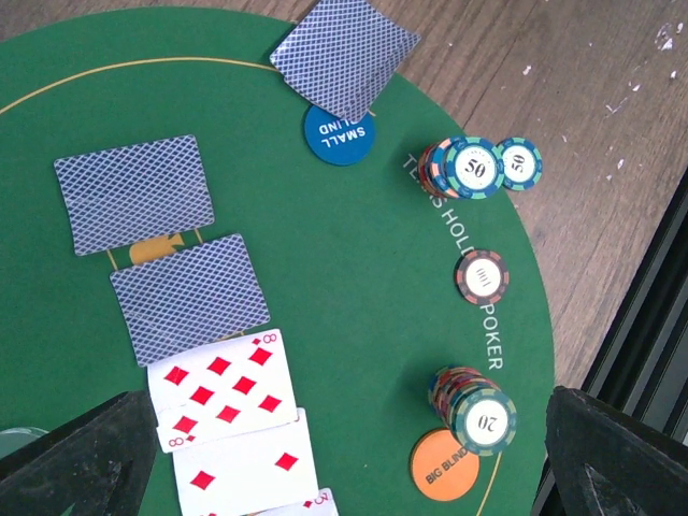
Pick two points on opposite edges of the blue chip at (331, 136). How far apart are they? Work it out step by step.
True size ≈ 4.8 cm
Opposite edges: (304, 132), (373, 142)
Apparent size = √((373 − 304)² + (142 − 132)²) = 70 px
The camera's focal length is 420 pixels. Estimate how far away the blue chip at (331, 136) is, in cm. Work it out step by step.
Distance = focal length × true size ÷ apparent size = 420 × 4.8 ÷ 70 = 28.8 cm
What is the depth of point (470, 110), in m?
0.312
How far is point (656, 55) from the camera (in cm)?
34.1
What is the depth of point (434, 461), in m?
0.287
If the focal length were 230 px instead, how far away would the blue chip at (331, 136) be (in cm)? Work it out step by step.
Distance = focal length × true size ÷ apparent size = 230 × 4.8 ÷ 70 = 15.8 cm
